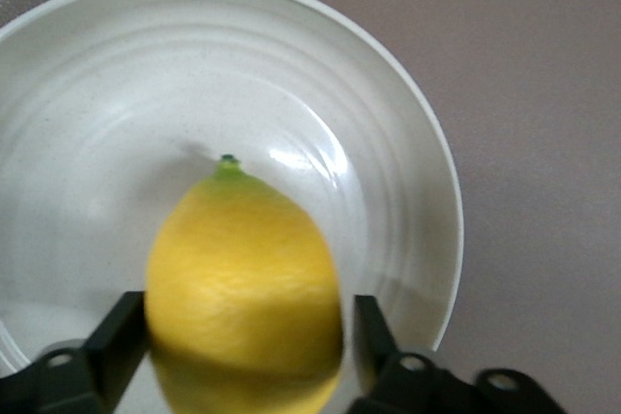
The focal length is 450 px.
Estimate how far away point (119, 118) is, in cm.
15.9
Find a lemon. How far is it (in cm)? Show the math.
Location: (242, 295)
Edge pixels: (146, 292), (338, 292)
Span in pixels = 338 - 146 = 192 px
Real span ≈ 5.8 cm
Depth = focal length · real span / span in pixels = 450 · 5.8 / 192 = 13.6 cm
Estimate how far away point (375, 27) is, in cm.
18.2
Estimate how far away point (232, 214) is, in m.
0.137
